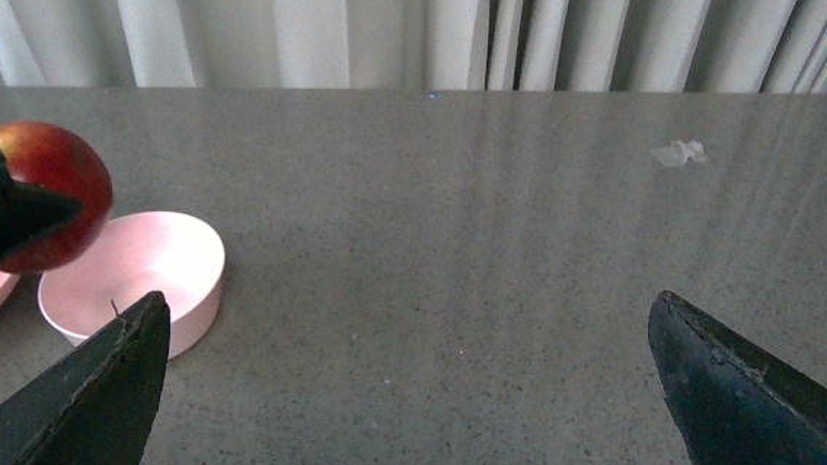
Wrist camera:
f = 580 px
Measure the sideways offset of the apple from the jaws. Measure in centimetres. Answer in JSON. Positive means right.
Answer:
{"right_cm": -16}
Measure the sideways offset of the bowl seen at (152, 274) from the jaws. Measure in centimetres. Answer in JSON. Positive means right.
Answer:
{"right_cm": -17}
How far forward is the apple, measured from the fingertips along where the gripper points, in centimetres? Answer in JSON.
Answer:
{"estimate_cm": 19}
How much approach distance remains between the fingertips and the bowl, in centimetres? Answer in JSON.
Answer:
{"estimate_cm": 26}
